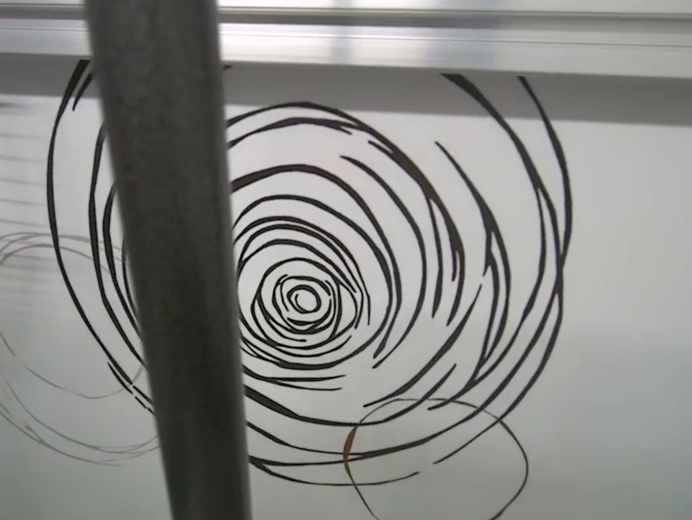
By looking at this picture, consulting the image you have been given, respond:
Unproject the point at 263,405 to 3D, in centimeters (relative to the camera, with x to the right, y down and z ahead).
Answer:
(-6.2, 9.9, 31.7)

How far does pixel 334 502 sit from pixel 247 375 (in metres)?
0.116

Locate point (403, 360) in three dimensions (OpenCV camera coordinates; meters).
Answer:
(0.034, 0.061, 0.294)

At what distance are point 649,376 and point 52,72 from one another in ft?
1.224

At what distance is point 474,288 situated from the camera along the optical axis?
271mm

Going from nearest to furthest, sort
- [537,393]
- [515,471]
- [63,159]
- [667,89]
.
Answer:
[667,89], [63,159], [537,393], [515,471]

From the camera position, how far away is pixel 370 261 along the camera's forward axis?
0.886 feet

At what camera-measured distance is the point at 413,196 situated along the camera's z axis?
252 millimetres

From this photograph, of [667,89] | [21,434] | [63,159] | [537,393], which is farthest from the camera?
[21,434]

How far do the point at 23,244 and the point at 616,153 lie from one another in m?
0.355

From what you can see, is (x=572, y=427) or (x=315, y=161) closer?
(x=315, y=161)

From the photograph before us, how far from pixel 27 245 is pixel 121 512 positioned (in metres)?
0.226

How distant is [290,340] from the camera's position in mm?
296

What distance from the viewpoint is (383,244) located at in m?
0.266

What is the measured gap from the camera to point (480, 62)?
193 mm

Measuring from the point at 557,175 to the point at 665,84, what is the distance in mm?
51

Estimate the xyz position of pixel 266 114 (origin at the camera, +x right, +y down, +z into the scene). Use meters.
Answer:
(-0.044, -0.071, 0.241)

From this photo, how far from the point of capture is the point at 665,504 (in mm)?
303

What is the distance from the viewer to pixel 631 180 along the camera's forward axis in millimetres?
240

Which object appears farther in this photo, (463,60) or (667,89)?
(667,89)

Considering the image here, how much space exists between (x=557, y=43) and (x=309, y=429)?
0.254 m

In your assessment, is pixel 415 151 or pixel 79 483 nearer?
pixel 415 151

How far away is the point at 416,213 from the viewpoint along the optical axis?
0.256 m
